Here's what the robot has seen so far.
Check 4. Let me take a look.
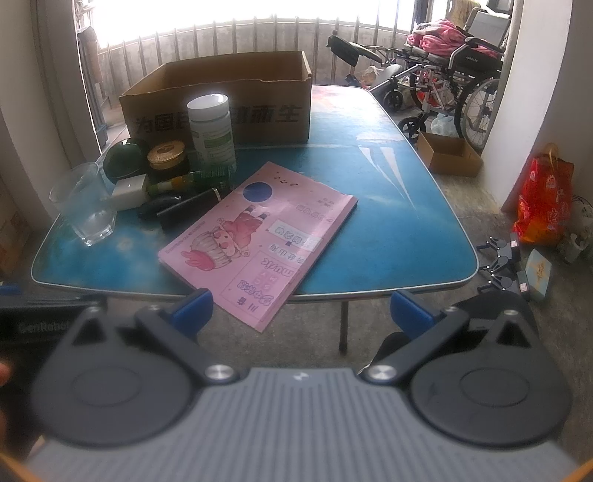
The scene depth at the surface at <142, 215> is 303 millimeters.
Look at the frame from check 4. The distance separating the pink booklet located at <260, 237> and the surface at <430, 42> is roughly 1473 millimeters.
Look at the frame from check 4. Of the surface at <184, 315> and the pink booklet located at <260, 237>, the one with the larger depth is the pink booklet located at <260, 237>.
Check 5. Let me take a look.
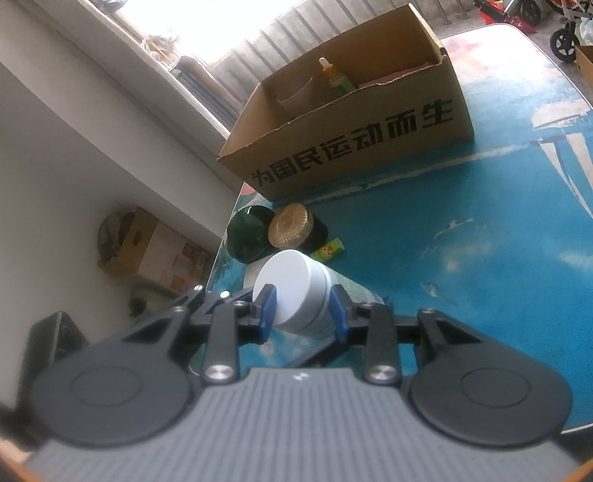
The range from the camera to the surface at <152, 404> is 41 millimeters.
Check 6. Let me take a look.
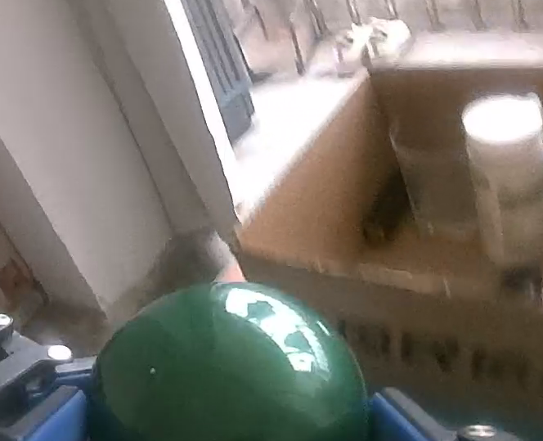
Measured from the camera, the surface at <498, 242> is 403 millimeters away.
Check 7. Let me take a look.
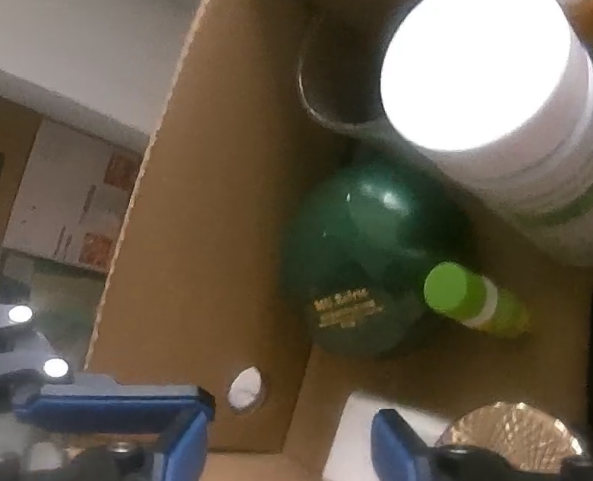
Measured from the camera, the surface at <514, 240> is 221 millimeters away.
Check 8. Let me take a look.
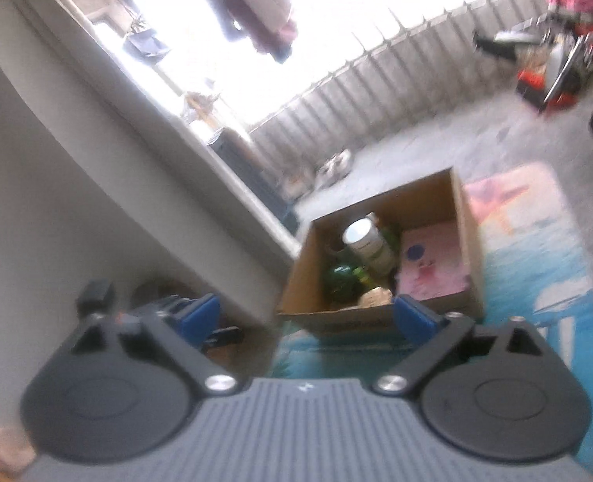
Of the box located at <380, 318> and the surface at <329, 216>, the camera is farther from the surface at <329, 216>.
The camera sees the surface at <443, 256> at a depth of 474 millimeters.
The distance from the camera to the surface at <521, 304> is 321 millimeters.
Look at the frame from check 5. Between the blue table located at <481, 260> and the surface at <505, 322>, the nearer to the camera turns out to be the surface at <505, 322>.
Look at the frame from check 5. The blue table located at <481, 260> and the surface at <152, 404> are 240 millimeters apart.
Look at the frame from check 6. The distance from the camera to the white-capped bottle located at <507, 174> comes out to 369 millimeters.
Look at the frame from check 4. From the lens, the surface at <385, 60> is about 1466 millimeters away.
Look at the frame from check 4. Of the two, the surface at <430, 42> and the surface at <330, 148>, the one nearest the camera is the surface at <330, 148>.
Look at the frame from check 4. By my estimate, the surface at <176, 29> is 1540 millimeters from the camera.
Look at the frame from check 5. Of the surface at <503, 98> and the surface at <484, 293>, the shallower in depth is the surface at <484, 293>.
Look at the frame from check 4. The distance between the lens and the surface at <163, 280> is 252 millimeters.
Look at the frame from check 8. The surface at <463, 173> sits 1256 millimeters from the camera.
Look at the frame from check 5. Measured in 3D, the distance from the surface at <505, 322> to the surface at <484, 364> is 157 millimeters.
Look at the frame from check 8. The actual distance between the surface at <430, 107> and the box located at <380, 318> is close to 1905 millimeters.
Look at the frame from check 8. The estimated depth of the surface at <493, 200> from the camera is 468 millimeters.
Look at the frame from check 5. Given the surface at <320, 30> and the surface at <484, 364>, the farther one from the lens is the surface at <320, 30>.
